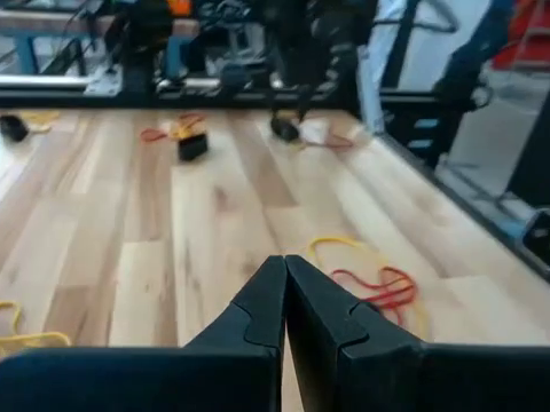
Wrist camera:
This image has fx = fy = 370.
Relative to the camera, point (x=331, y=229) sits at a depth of 366 mm.
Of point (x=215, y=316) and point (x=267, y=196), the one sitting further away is point (x=267, y=196).
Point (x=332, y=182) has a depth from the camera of 449 mm.
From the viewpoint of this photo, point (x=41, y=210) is 341 mm away.
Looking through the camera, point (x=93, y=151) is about 452 mm away.
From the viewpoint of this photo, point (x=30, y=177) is 386 mm away.
